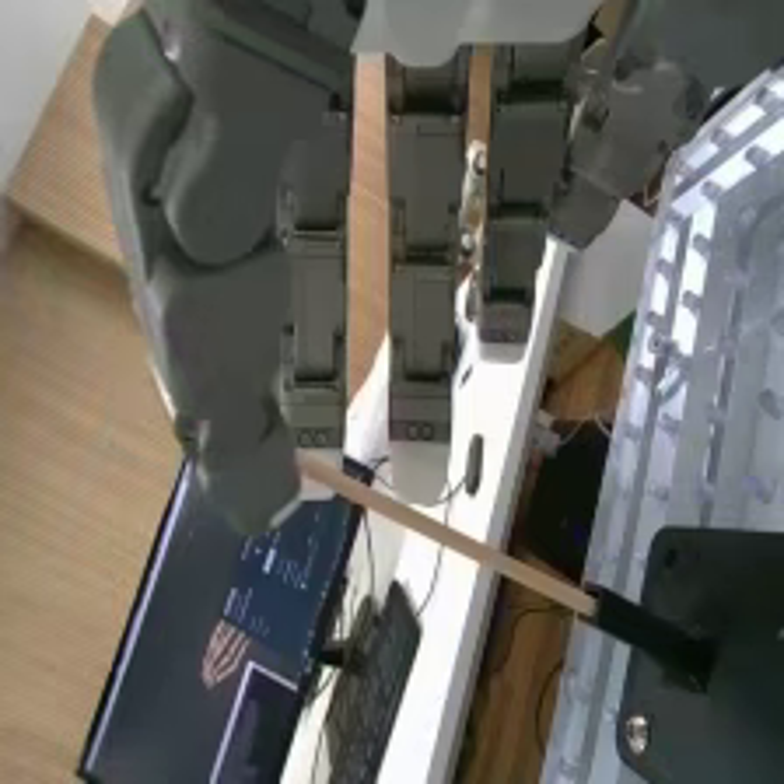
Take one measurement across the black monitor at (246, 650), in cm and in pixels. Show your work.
True size ≈ 31.9 cm
Opposite edges: (135, 612), (313, 673)
Size in pixels = √((313 - 135)² + (673 - 612)²) = 188 px
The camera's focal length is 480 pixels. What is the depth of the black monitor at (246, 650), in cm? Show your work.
Distance = focal length × true size / size in pixels = 480 × 31.9 / 188 = 81.4 cm
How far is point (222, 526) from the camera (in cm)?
84.0
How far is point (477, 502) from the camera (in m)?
0.583
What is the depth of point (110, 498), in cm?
230.6
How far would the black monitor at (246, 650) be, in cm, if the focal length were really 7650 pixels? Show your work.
Distance = focal length × true size / size in pixels = 7650 × 31.9 / 188 = 1298.1 cm
